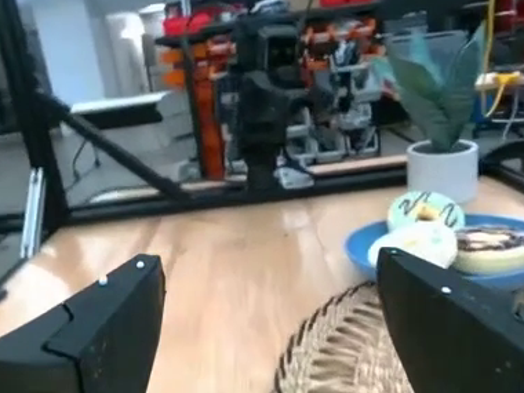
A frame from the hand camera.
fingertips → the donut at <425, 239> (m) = 0.357
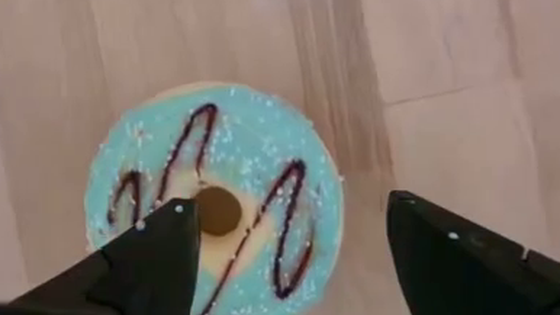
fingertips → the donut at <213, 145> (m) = 0.040
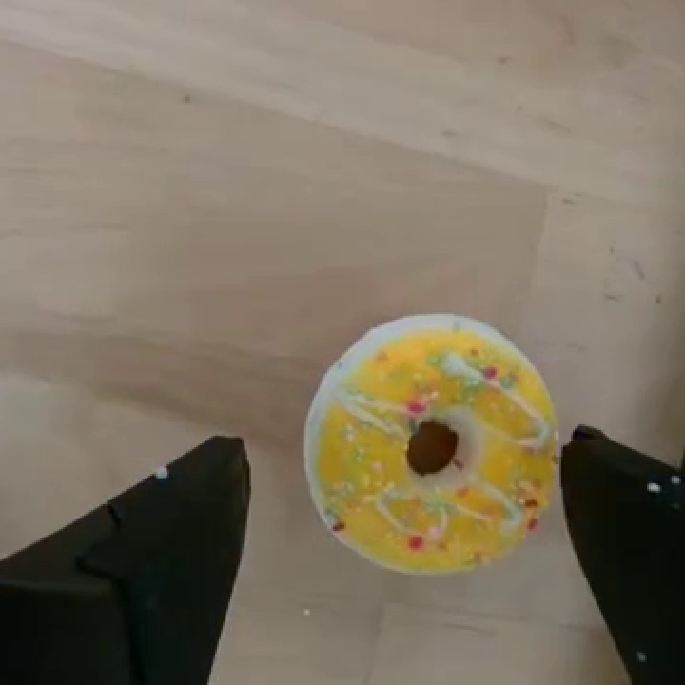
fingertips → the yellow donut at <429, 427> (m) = 0.010
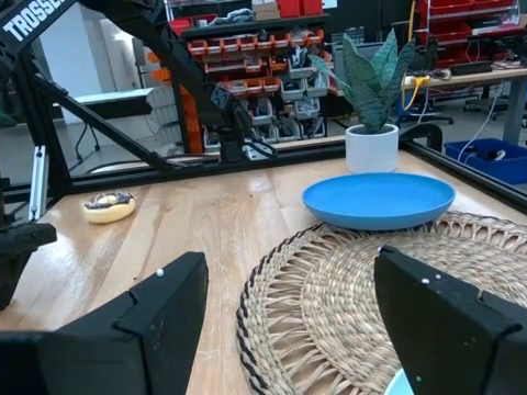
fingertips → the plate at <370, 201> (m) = 0.435
